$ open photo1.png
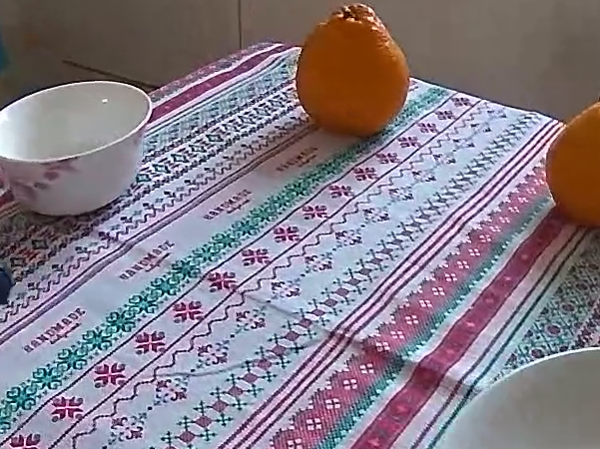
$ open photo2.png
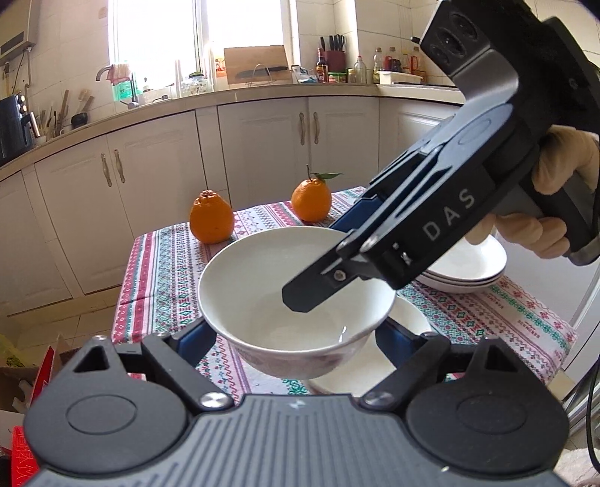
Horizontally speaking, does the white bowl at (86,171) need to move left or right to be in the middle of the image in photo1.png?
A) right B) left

A

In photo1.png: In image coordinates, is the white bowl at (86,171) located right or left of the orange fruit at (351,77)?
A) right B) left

B

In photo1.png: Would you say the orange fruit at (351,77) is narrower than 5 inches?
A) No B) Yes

B

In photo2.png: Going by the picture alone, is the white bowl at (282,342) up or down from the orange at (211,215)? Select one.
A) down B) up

A

